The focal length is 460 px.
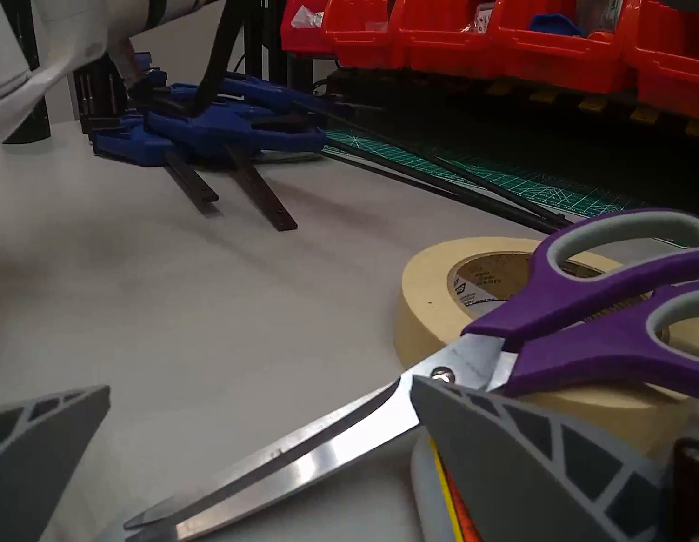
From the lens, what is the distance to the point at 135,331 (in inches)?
6.99

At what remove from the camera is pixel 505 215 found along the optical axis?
0.323 meters

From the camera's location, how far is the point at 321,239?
27.2cm

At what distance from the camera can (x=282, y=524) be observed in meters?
0.112

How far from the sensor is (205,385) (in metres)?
0.154

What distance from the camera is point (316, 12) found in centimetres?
53.2

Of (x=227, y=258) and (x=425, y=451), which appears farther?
(x=227, y=258)

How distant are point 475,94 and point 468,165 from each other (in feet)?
0.871

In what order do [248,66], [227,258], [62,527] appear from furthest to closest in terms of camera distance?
[248,66] → [227,258] → [62,527]

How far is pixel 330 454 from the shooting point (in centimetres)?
11.4

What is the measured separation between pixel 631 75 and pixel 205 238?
0.312 m

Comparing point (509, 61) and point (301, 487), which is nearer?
point (301, 487)

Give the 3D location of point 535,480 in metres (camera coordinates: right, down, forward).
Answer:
(0.031, 0.034, 0.074)

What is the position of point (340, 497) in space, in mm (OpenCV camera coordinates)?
(-1, 62, 121)

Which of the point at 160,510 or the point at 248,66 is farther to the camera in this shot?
the point at 248,66

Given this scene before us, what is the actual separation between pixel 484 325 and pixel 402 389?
3.1 cm

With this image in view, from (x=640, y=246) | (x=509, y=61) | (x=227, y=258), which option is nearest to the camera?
(x=227, y=258)

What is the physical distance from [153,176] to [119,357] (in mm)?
253

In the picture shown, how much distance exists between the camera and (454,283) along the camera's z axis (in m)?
0.186

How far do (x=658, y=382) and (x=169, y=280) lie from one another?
198mm

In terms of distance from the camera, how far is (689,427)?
152 millimetres

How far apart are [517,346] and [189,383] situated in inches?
4.22

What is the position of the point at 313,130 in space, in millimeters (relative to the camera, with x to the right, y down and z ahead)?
(-32, -138, 440)
